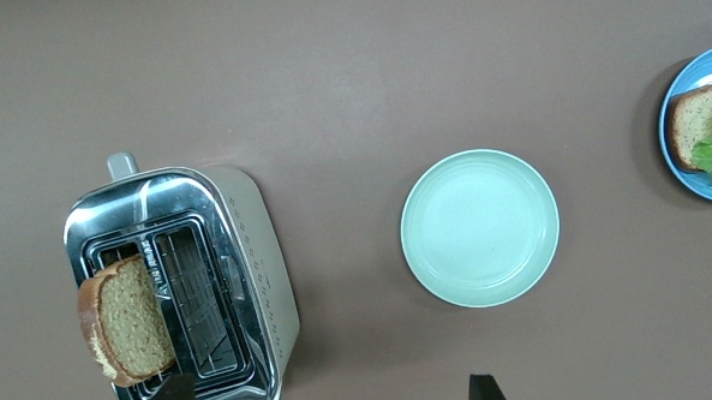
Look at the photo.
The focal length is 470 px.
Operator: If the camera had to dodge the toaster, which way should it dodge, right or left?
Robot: right
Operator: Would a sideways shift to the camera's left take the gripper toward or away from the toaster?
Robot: toward
